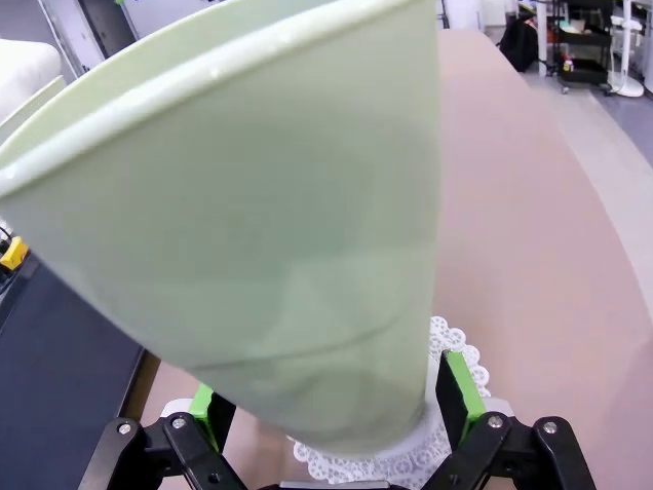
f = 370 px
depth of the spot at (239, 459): 153 millimetres
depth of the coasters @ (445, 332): 174 millimetres
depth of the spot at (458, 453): 79 millimetres
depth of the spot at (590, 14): 1713 millimetres
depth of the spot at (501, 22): 3046 millimetres
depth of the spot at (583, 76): 1867 millimetres
